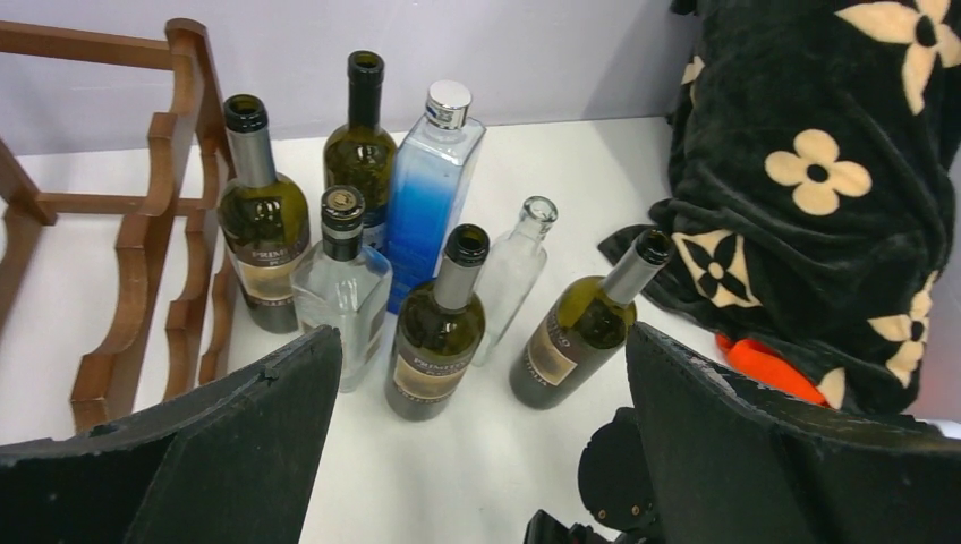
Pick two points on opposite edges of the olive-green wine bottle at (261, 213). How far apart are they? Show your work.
True size ~ 7.1 cm
Edge pixels: (221, 227), (305, 200)
Size in pixels = sqrt((305 - 221)**2 + (227 - 200)**2) = 88 px
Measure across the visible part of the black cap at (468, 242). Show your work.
True size ~ 3.0 cm
Edge pixels: (462, 266), (473, 224)
Size in pixels = sqrt((473 - 462)**2 + (266 - 224)**2) = 43 px
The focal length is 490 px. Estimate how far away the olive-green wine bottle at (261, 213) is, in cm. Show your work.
Depth = focal length * true size / size in pixels = 490 * 7.1 / 88 = 39.5 cm
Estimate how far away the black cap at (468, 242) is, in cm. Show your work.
Depth = focal length * true size / size in pixels = 490 * 3.0 / 43 = 34.2 cm
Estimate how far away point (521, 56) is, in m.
0.761
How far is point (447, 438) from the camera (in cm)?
53.9
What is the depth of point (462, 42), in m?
0.703
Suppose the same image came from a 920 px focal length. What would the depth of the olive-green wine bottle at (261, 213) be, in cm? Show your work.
Depth = focal length * true size / size in pixels = 920 * 7.1 / 88 = 74.2 cm
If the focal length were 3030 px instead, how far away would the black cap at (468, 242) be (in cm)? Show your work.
Depth = focal length * true size / size in pixels = 3030 * 3.0 / 43 = 211.4 cm
